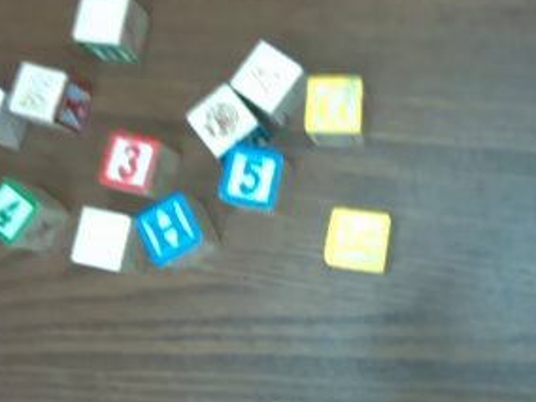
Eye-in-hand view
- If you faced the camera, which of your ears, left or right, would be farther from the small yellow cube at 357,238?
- right
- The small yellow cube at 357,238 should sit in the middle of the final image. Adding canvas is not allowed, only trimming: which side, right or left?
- left
